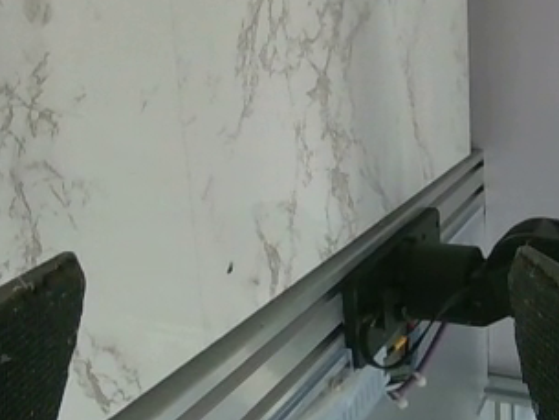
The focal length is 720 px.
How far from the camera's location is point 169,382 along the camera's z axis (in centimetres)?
34.2

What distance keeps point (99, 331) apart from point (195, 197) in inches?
3.22

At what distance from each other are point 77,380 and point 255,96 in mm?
177

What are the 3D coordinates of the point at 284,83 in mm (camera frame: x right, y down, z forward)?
(3, -74, 419)

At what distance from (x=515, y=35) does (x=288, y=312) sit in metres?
0.491

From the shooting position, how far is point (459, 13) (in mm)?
732

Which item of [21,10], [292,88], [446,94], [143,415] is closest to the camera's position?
[21,10]

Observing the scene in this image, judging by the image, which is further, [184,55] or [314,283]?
[314,283]

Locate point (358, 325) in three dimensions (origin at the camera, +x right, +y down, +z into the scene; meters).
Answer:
(0.056, 0.081, 0.510)

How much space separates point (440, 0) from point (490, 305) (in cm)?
30.7

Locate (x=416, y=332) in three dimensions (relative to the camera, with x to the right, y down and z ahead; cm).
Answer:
(12.1, 10.7, 63.3)

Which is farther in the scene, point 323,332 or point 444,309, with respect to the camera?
point 444,309

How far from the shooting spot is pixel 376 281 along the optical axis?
0.532m

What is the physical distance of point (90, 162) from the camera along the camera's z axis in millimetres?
287

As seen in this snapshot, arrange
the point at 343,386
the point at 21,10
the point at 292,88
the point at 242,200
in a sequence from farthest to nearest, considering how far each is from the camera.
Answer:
the point at 343,386, the point at 292,88, the point at 242,200, the point at 21,10

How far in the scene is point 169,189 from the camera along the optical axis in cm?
33.1

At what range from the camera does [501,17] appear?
0.775 m

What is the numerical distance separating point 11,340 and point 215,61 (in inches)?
10.27

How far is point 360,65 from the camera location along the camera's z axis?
51.4 cm

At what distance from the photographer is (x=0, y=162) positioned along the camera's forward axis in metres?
0.249

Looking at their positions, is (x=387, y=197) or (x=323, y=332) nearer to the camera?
(x=323, y=332)

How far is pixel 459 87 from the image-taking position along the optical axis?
0.747 m

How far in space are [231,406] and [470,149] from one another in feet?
1.747
